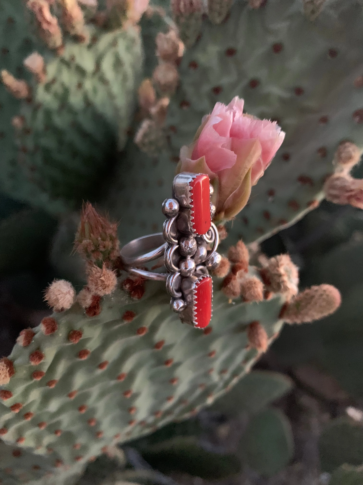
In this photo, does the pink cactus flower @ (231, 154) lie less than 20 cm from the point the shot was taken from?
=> Yes.
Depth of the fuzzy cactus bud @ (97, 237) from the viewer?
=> 13.3 cm.
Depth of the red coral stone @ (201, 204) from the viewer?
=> 12.4 cm.
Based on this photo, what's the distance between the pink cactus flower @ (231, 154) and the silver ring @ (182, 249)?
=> 2.8 cm.
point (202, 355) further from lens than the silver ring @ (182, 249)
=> Yes.
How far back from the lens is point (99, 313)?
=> 13.9 cm.
